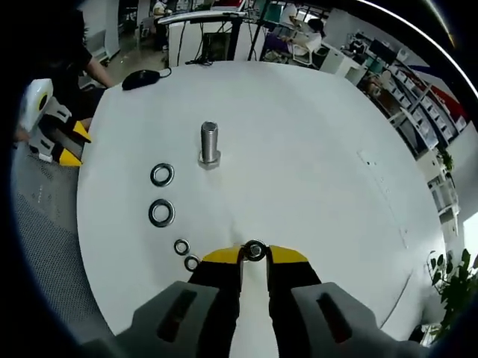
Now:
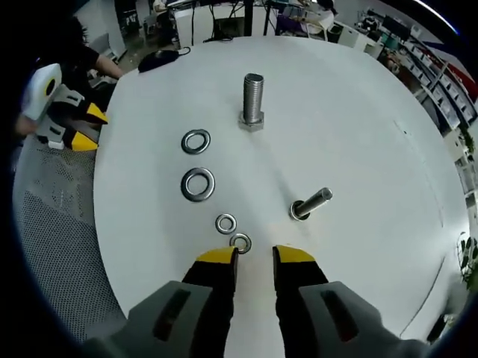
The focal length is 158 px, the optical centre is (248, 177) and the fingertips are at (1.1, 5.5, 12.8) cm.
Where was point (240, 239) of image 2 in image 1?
[192, 259]
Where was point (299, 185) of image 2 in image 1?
[246, 218]
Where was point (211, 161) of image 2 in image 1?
[173, 194]
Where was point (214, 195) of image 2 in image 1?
[174, 223]
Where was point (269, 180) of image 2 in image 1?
[220, 214]
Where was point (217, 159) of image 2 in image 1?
[178, 193]
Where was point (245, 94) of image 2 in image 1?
[202, 139]
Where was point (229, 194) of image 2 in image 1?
[186, 223]
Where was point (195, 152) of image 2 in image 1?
[161, 184]
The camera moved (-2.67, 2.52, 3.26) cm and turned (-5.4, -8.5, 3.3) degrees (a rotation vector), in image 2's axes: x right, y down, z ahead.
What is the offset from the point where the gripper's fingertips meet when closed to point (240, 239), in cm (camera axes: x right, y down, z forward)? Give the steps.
Same point in image 1: (192, 259)
Lens distortion: too large to triangulate
Depth by eye ≈ 13.4 cm
Right of the camera ≈ -0.7 cm
Down from the camera ≈ 5.5 cm
Offset = (right, down, depth) - fingertips = (-0.7, 5.5, 13.4) - (1.1, 5.5, 12.8) = (-1.8, 0.0, 0.6) cm
Would closing now pinch that exact spot? maybe
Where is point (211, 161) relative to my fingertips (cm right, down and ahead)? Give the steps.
Same point in image 1: (173, 194)
Lens distortion: too large to triangulate
Depth by eye ≈ 16.4 cm
Right of the camera = (x - centre x) · depth / focal length = (211 - 248) · 16.4 / 158 = -3.8 cm
Down from the camera = (y - centre y) · depth / focal length = (161 - 177) · 16.4 / 158 = -1.7 cm
Offset = (right, down, depth) - fingertips = (-3.8, -1.7, 16.4) - (1.1, 5.5, 12.8) = (-4.9, -7.2, 3.6) cm
Would closing now pinch that exact spot? no
